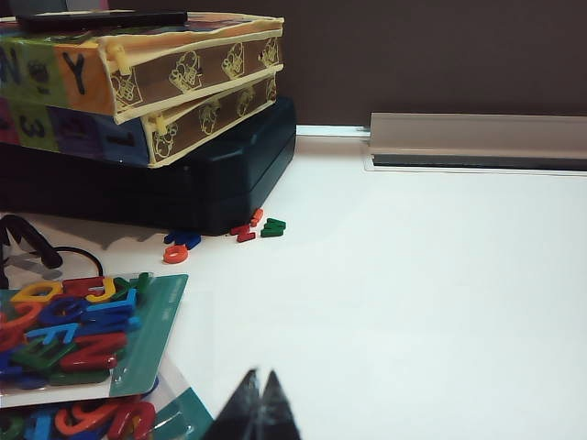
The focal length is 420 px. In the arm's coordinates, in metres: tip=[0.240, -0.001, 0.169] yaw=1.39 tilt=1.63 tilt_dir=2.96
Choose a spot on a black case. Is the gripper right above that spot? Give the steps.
Black case: pixel (183, 180)
Where the gripper would land: below the picture
Error right in the picture ~ -0.111 m
Error up in the picture ~ 0.314 m
Picture right, in the arm's axes = (cos(yaw), sin(yaw)) = (cos(1.39), sin(1.39)) = (0.180, 0.984)
Picture up, in the arm's axes = (-sin(yaw), cos(yaw)) = (-0.984, 0.180)
Move = error right * picture right + error up * picture up = -0.111 * (0.180, 0.984) + 0.314 * (-0.984, 0.180) = (-0.329, -0.053) m
Goal = tip + move = (0.240, -0.001) + (-0.329, -0.053) = (-0.089, -0.054) m
Distance to move = sqrt((-0.329)**2 + (-0.053)**2) = 0.333 m
Lined up (within 0.02 m)? 0.333 >= 0.02, so no
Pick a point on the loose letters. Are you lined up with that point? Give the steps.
Loose letters: pixel (274, 232)
Where the gripper would land: below the picture
Error right in the picture ~ -0.026 m
Error up in the picture ~ 0.323 m
Picture right, in the arm's axes = (cos(yaw), sin(yaw)) = (cos(1.39), sin(1.39)) = (0.180, 0.984)
Picture up, in the arm's axes = (-sin(yaw), cos(yaw)) = (-0.984, 0.180)
Move = error right * picture right + error up * picture up = -0.026 * (0.180, 0.984) + 0.323 * (-0.984, 0.180) = (-0.323, 0.033) m
Goal = tip + move = (0.240, -0.001) + (-0.323, 0.033) = (-0.083, 0.032) m
Distance to move = sqrt((-0.323)**2 + 0.033**2) = 0.325 m
Lined up (within 0.02 m)? 0.325 >= 0.02, so no
